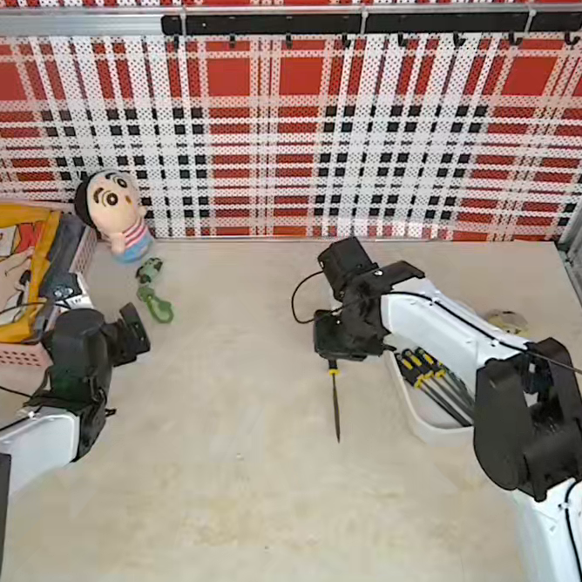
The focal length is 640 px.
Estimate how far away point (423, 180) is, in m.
1.193
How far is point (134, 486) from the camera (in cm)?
93.3
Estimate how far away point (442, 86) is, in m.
1.035
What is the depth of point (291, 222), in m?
1.275
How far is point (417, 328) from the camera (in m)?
0.711
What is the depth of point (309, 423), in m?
0.997
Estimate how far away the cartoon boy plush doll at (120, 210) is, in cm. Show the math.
Physical size ≈ 17.6 cm
Edge pixels: (85, 175), (154, 244)
Apparent size = sqrt((154 - 85)^2 + (244 - 175)^2) = 98 px
Distance = focal length * physical size / apparent size = 640 * 17.6 / 98 = 114.9 cm
